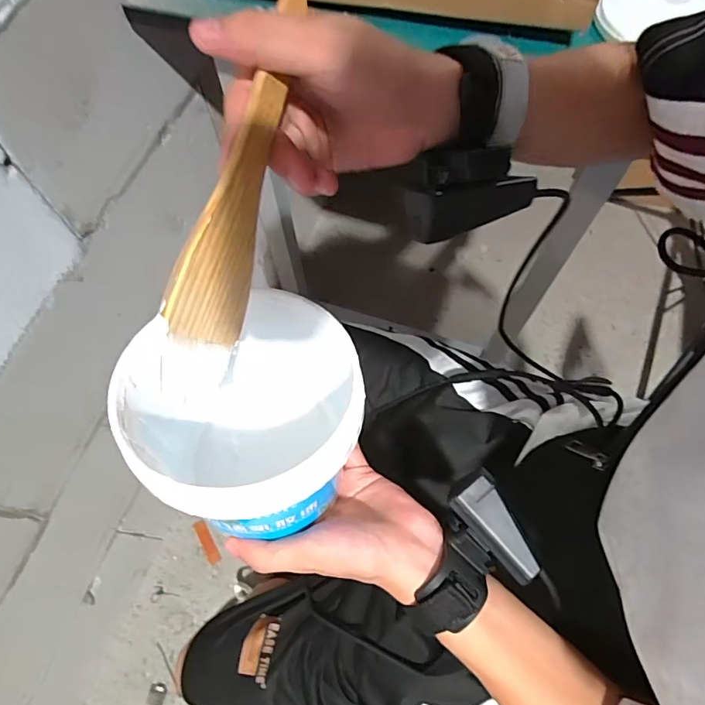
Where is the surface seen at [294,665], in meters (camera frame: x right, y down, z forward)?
(-0.054, 0.294, 0.420)

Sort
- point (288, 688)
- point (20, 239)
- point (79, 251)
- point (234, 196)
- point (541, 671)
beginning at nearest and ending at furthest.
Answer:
1. point (234, 196)
2. point (541, 671)
3. point (288, 688)
4. point (20, 239)
5. point (79, 251)

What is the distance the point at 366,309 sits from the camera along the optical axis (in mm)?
1151

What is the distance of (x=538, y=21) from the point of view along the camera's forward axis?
457mm

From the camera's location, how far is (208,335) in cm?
23.9

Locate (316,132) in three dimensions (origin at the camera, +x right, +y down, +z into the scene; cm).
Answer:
(-2.1, -12.3, 27.9)

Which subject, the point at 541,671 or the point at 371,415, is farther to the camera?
the point at 371,415

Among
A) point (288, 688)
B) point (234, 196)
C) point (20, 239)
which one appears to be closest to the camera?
point (234, 196)

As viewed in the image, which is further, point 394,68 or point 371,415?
point 371,415

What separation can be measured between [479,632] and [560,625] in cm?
7.2

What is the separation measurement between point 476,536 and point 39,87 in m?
0.548

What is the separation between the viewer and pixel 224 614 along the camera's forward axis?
1.555 ft

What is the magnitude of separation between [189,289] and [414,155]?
151mm

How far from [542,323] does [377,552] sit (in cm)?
103.6

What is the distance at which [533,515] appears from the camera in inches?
13.71

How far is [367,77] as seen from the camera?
0.229 metres

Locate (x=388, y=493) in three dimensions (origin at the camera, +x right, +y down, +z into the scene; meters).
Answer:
(0.025, 0.098, 0.319)

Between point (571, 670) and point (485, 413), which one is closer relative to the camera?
point (571, 670)

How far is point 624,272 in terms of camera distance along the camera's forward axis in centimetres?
122.7

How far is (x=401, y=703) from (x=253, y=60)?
0.464 metres

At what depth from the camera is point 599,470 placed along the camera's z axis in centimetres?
34.8

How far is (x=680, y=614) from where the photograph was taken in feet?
0.731

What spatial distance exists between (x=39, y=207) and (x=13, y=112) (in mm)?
85
